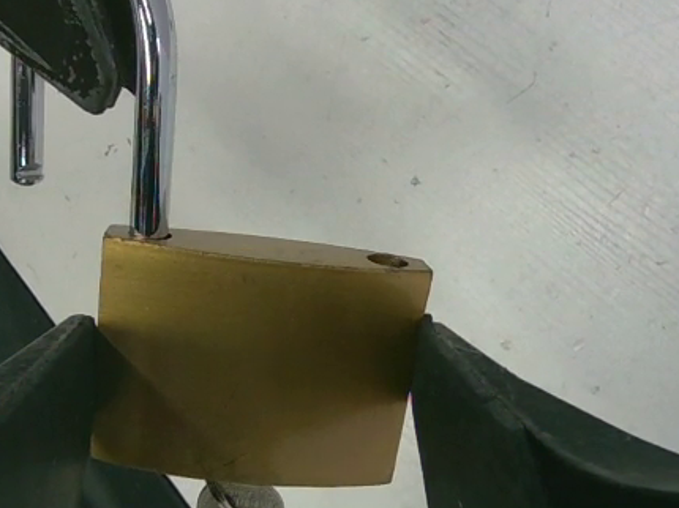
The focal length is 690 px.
<question>How far do the arm's fingertips sit from the padlock?</question>
<answer>0.6 inches.</answer>
